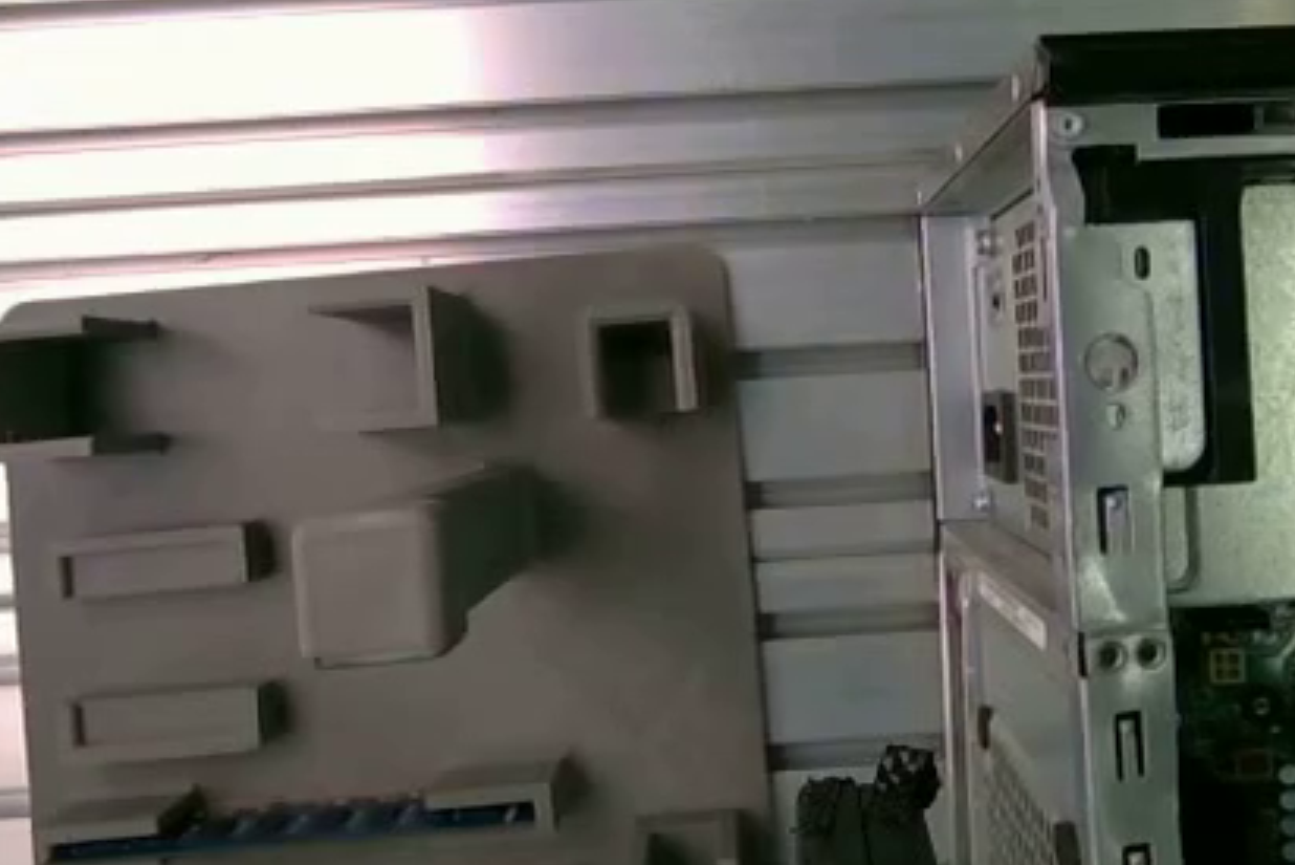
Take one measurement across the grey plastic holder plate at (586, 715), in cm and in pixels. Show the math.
Physical size: about 21.6 cm
Opposite edges: (22, 657), (748, 590)
Size in pixels = sqrt((748 - 22)^2 + (657 - 590)^2) = 729 px
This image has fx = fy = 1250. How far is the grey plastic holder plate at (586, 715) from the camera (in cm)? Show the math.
Depth = focal length * physical size / size in pixels = 1250 * 21.6 / 729 = 37.0 cm
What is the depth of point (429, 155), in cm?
38.1
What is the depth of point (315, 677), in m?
0.37
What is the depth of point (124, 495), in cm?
36.8
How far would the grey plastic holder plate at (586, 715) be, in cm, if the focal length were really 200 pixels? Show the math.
Depth = focal length * physical size / size in pixels = 200 * 21.6 / 729 = 5.9 cm
